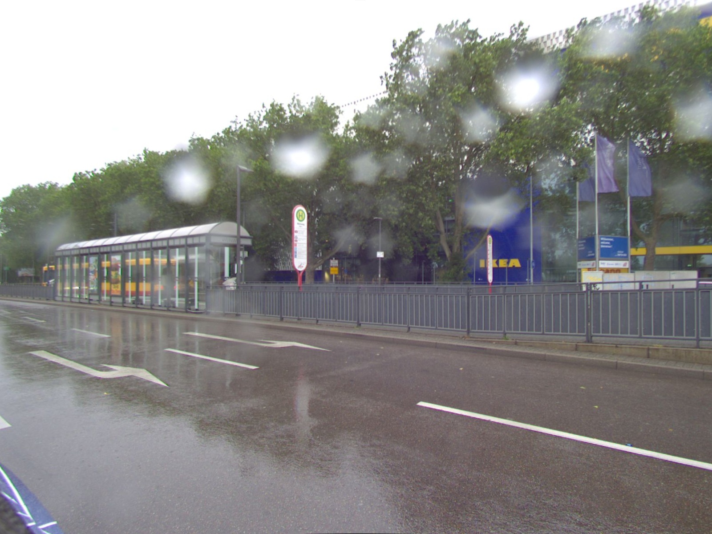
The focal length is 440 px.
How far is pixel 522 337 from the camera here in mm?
7935

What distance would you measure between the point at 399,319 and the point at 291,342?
3.53 meters

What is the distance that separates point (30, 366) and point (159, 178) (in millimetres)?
53448

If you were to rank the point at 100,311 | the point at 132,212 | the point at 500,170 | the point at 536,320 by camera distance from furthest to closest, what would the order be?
1. the point at 132,212
2. the point at 500,170
3. the point at 100,311
4. the point at 536,320

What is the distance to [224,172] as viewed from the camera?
39.4 meters

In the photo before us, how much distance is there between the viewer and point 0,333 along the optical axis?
1225cm

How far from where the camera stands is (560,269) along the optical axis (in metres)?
54.0

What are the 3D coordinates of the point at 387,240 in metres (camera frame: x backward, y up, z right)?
(-46.10, 2.73, 3.27)

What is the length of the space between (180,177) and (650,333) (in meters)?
48.0

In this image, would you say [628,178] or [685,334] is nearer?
[685,334]

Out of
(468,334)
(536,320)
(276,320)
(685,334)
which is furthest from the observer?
(276,320)

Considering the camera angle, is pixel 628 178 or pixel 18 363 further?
pixel 628 178

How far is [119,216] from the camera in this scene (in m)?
58.7

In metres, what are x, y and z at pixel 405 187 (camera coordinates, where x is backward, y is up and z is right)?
(-31.68, 5.54, 3.56)

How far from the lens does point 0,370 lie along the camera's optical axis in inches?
281

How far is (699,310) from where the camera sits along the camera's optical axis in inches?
246

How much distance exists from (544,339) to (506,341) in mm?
677

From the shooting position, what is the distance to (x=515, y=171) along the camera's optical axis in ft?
88.5

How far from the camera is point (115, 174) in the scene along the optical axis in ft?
189

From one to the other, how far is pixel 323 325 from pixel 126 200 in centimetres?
6325

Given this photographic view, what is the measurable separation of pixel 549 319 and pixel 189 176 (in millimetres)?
44299

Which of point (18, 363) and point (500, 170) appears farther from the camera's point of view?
point (500, 170)

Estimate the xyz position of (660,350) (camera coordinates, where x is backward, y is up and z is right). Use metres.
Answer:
(-6.35, -1.17, 4.40)
